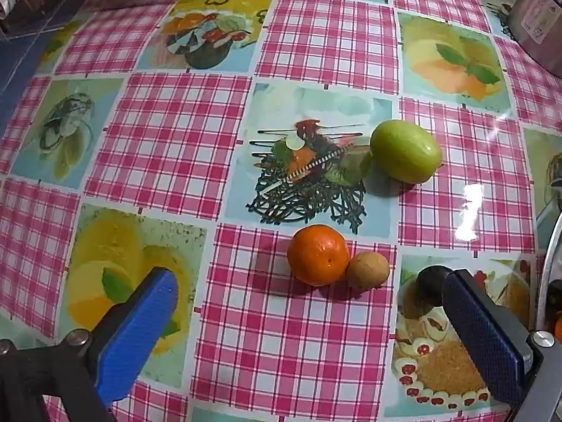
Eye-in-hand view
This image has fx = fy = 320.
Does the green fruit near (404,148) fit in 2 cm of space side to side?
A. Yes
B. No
B
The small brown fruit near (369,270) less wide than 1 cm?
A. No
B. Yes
A
